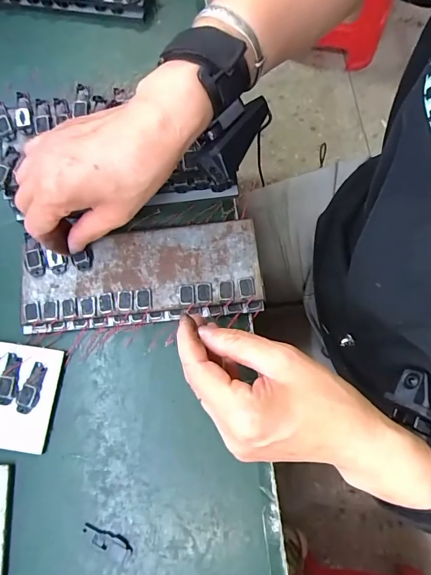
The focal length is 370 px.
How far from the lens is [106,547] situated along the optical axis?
0.28m

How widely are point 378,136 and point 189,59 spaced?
107.7 cm

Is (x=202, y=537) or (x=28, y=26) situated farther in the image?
(x=28, y=26)

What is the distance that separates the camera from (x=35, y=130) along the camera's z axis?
31.9 centimetres

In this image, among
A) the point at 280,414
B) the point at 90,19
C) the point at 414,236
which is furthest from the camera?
the point at 90,19

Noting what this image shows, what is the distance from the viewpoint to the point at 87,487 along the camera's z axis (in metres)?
0.29

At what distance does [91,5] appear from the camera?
37.0cm

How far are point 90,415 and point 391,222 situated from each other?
0.878 ft

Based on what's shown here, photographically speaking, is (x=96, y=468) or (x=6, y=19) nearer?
(x=96, y=468)

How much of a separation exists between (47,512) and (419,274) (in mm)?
316

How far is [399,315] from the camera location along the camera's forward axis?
23.8 cm

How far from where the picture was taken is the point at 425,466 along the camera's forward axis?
21.5 centimetres

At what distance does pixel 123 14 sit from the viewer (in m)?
0.37

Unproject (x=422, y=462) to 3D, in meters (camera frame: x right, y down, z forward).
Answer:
(0.121, 0.102, 0.215)

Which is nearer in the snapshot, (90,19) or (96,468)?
(96,468)

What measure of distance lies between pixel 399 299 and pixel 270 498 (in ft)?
0.58

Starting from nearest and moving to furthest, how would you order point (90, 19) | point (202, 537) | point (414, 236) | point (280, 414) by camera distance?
point (280, 414), point (414, 236), point (202, 537), point (90, 19)

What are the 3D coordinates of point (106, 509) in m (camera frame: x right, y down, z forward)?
(-0.084, 0.171, 0.284)

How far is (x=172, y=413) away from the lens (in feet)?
0.97

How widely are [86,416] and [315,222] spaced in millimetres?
329

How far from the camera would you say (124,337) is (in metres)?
0.31

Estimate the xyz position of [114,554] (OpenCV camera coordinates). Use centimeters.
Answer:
(-7.6, 20.0, 27.6)

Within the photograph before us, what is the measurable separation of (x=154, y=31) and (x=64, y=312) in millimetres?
297
